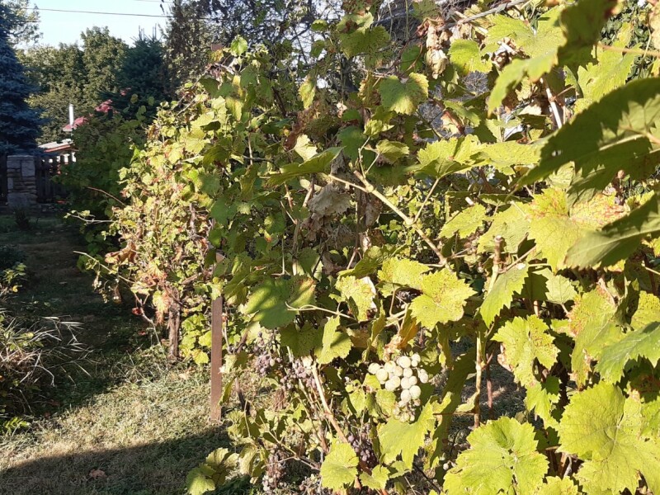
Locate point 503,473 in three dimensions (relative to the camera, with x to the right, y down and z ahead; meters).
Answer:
(0.31, 0.40, 1.06)

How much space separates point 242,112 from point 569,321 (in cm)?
125

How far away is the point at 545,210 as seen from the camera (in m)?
1.01

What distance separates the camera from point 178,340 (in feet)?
16.5

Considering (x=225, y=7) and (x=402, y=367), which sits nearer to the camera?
(x=402, y=367)

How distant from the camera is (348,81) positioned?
8.86 feet

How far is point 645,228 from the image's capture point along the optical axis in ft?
1.97

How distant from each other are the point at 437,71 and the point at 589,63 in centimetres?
37

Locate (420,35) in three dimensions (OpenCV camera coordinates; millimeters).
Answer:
(216, -508, 1429)

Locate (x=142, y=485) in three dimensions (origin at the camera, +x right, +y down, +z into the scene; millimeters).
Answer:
(-1019, 1292, 3244)

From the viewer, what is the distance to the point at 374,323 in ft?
4.31

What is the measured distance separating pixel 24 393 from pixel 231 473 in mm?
1871

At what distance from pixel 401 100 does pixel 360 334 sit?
1.92 feet

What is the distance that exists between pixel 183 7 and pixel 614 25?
426 inches

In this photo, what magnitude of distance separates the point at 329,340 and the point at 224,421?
9.20 ft

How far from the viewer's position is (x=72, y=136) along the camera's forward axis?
9.23m

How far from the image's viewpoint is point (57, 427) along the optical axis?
396 cm

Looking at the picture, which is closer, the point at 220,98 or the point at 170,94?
the point at 220,98

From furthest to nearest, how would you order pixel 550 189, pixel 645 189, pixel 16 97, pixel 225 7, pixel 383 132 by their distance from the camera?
1. pixel 16 97
2. pixel 225 7
3. pixel 383 132
4. pixel 645 189
5. pixel 550 189

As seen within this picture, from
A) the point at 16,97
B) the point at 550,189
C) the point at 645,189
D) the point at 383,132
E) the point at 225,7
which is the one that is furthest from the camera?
the point at 16,97

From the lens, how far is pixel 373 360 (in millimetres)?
1693

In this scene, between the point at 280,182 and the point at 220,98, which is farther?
the point at 220,98

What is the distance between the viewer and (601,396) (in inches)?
37.9
